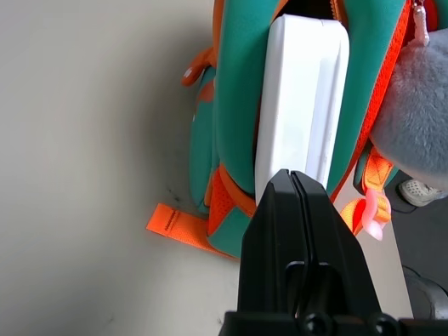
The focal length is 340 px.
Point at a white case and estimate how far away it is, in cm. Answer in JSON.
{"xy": [308, 48], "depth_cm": 11.4}
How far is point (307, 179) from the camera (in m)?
0.116
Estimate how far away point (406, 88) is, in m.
0.149
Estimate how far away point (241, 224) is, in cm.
21.4
